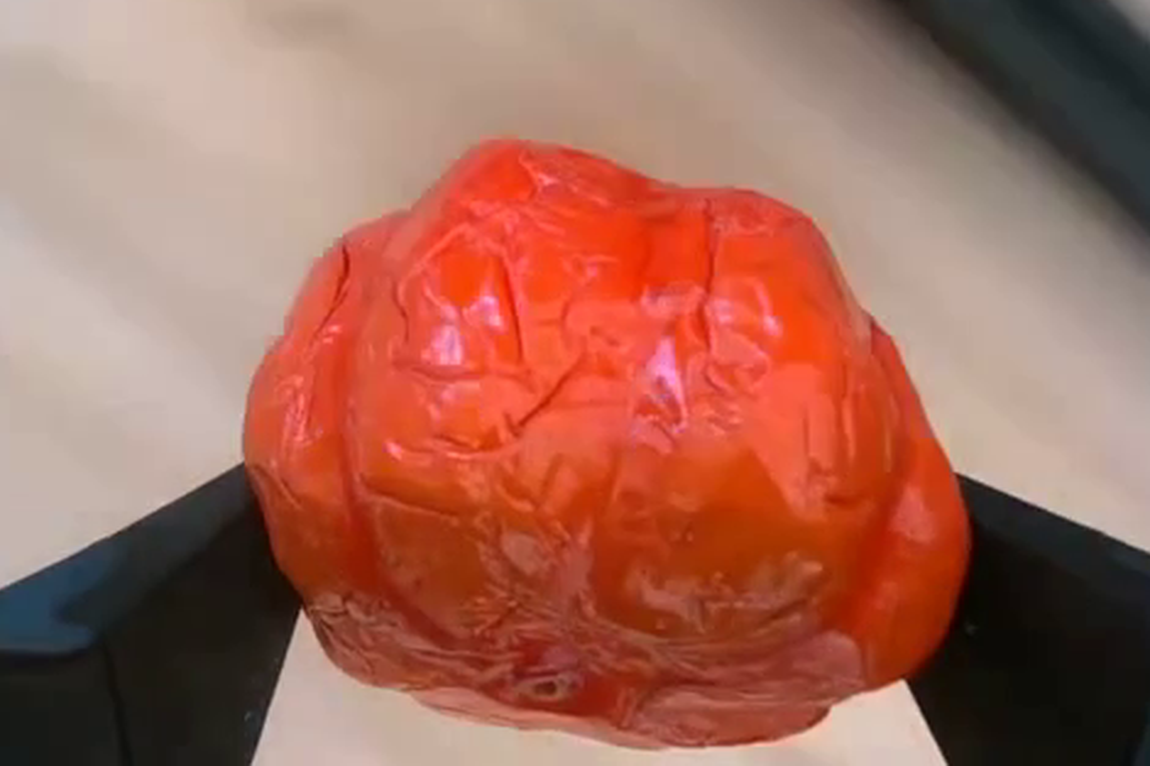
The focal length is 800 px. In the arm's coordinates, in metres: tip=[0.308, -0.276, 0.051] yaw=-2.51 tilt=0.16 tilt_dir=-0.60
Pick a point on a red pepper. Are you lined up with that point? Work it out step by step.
Red pepper: pixel (590, 449)
Going straight down, the gripper lands at: (589, 467)
Error right in the picture ≈ -0.001 m
Error up in the picture ≈ 0.017 m
Picture right, in the arm's axes = (cos(yaw), sin(yaw)) = (cos(-2.51), sin(-2.51)) = (-0.807, -0.590)
Picture up, in the arm's axes = (-sin(yaw), cos(yaw)) = (0.590, -0.807)
Move = error right × picture right + error up × picture up = -0.001 × (-0.807, -0.590) + 0.017 × (0.590, -0.807) = (0.011, -0.013) m
Goal = tip + move = (0.308, -0.276) + (0.011, -0.013) = (0.319, -0.289) m
Distance to move = √(0.011² + (-0.013)²) = 0.017 m
Lined up (within 0.02 m)? 0.017 < 0.02, so yes
